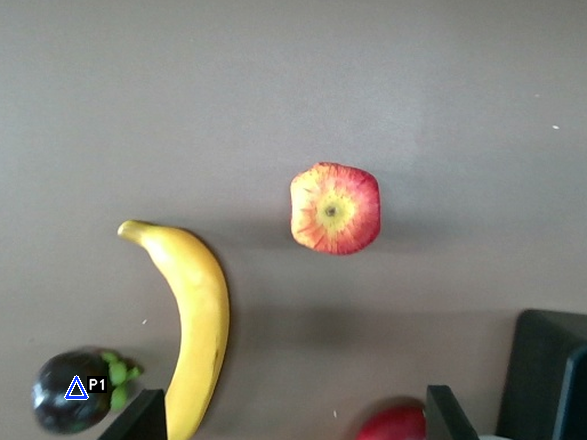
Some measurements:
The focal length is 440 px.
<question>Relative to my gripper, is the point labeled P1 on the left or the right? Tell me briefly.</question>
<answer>left</answer>
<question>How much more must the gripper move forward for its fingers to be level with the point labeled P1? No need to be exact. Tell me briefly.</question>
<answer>Roughly 16 centimeters ahead of the tips.</answer>
